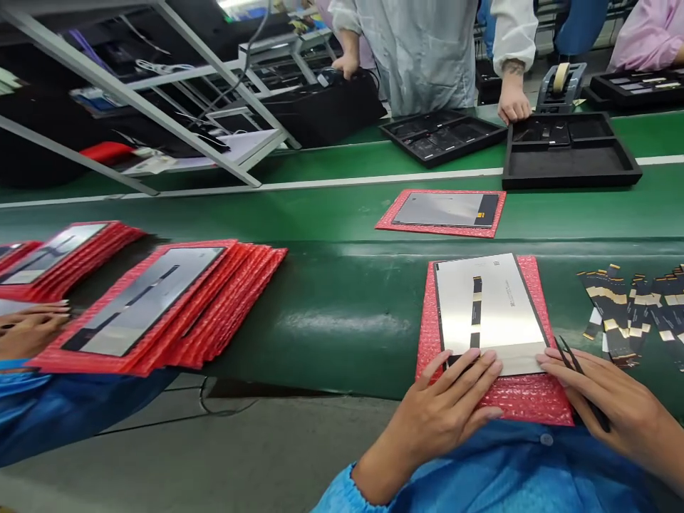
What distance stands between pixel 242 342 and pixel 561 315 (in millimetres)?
558

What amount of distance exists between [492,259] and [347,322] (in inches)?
11.50

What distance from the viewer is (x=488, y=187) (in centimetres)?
46.0

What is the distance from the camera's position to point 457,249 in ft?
1.271

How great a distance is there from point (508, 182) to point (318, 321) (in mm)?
567

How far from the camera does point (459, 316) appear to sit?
1.001 ft

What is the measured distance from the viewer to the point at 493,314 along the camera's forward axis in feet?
0.906

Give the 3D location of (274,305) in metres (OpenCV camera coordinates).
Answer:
(-0.116, 0.127, 0.557)

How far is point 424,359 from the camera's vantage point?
30.7 centimetres

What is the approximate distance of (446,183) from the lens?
0.529 m

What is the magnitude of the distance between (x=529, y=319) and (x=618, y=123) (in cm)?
78.6

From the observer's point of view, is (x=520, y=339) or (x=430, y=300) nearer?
(x=520, y=339)

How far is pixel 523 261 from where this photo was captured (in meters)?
0.289

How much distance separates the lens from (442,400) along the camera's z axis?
239mm

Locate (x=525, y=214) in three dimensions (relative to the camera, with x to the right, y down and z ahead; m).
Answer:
(0.355, -0.119, 0.358)

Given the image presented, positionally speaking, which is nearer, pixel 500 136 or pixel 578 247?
pixel 578 247

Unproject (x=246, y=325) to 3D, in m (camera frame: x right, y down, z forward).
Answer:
(-0.159, 0.173, 0.563)

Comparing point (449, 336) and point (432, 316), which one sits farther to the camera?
point (432, 316)

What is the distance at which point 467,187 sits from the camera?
496 mm

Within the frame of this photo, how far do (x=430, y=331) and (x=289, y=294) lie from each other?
1.054 ft

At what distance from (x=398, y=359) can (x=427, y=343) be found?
54 mm
